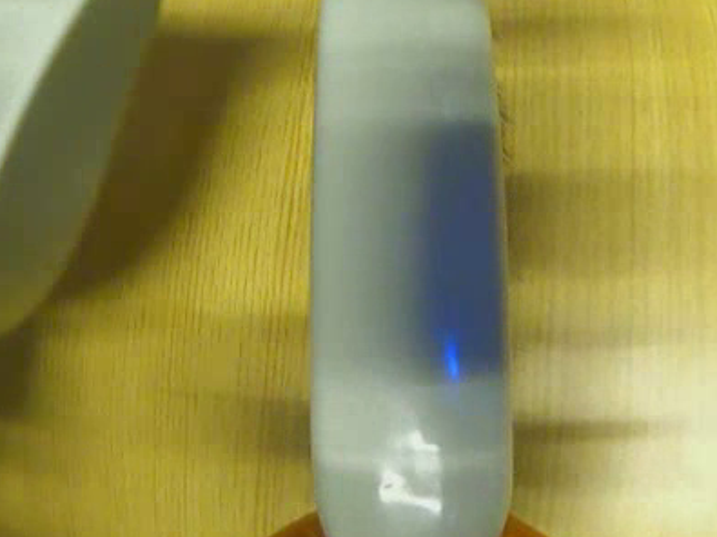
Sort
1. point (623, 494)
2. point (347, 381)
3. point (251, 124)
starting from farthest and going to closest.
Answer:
point (251, 124), point (623, 494), point (347, 381)

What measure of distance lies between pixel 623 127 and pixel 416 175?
0.395 feet

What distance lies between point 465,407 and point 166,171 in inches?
7.17

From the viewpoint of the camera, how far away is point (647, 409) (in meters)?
0.164

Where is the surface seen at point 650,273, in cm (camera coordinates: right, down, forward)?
(9.4, 0.2, 17.0)

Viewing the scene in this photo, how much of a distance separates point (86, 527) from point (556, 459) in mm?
209

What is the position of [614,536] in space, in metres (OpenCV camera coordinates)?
(0.083, 0.102, 0.160)

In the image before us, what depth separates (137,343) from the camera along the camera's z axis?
0.223 meters

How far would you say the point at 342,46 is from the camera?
10.3 cm

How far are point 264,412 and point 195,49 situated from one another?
176mm

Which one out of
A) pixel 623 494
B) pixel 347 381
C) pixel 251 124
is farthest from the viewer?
pixel 251 124

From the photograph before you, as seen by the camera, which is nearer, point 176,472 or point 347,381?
point 347,381

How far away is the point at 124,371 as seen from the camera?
22.3 centimetres

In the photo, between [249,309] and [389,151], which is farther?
[249,309]

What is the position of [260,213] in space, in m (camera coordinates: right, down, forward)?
(-0.037, -0.023, 0.213)

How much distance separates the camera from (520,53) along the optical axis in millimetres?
192

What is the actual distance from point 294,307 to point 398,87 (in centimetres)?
12.2

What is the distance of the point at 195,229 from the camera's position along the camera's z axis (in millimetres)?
221

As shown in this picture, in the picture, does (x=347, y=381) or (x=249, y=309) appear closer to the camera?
(x=347, y=381)

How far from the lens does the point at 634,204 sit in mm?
174

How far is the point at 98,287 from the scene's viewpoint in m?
0.232

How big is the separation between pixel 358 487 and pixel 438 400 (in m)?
0.023

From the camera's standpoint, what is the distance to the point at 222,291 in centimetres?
21.4
